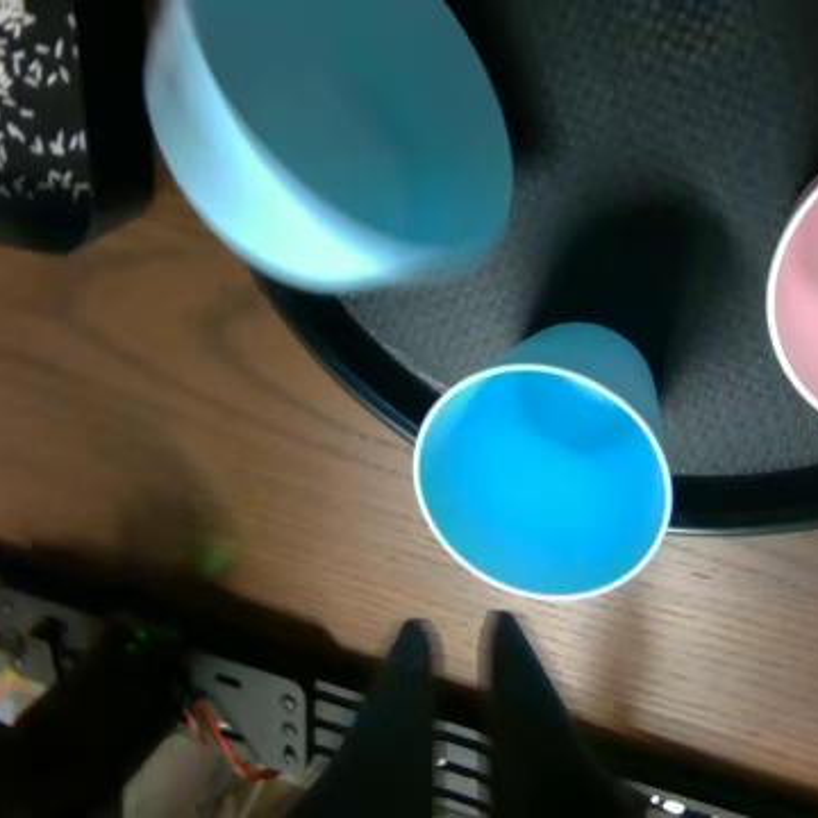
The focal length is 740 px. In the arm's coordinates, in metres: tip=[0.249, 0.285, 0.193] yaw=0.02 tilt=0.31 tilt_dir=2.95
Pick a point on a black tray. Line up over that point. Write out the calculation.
Black tray: at (687, 103)
Spot straight below the gripper: (598, 375)
Gap right in the picture ≈ 0.014 m
Gap up in the picture ≈ 0.073 m
Picture right, in the arm's axes = (cos(yaw), sin(yaw)) = (cos(0.02), sin(0.02)) = (1.000, 0.020)
Picture up, in the arm's axes = (-sin(yaw), cos(yaw)) = (-0.020, 1.000)
Move = gap right × picture right + gap up × picture up = 0.014 × (1.000, 0.020) + 0.073 × (-0.020, 1.000) = (0.013, 0.073) m
New position = tip + move = (0.249, 0.285) + (0.013, 0.073) = (0.262, 0.358) m
Distance to move = √(0.013² + 0.073²) = 0.074 m
Lined up already (within 0.02 m)? 0.074 ≥ 0.02, so no
